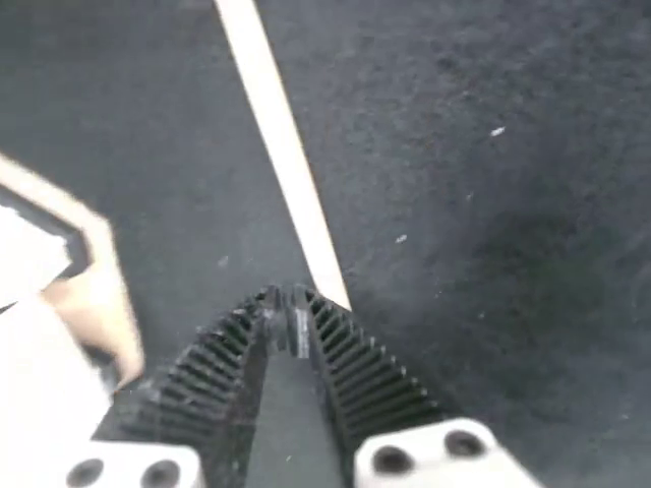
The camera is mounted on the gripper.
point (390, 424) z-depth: 8.7 cm
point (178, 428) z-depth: 8.4 cm
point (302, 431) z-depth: 19.4 cm
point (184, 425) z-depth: 8.5 cm
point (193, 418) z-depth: 8.7 cm
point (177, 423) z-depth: 8.6 cm
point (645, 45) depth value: 11.0 cm
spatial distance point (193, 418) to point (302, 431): 11.9 cm
